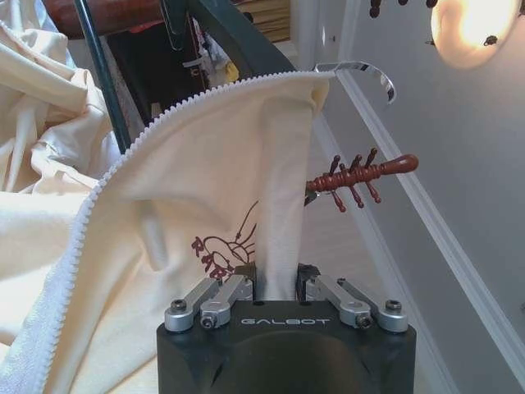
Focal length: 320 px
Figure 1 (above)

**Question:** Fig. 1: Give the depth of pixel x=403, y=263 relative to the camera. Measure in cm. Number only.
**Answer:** 347

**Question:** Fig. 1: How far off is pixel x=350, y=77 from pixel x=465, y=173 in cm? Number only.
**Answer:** 217

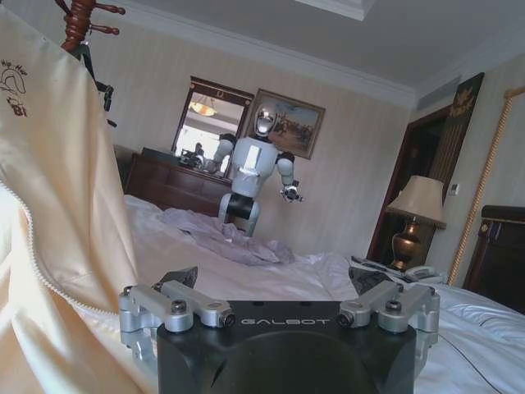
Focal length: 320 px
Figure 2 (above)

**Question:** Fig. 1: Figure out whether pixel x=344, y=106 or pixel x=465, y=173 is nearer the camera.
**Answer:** pixel x=465, y=173

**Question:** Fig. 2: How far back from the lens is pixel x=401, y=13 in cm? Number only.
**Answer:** 248

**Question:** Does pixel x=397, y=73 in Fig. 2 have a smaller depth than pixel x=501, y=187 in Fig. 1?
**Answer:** No

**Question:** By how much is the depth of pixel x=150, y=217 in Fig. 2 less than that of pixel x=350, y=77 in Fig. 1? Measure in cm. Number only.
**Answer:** 263

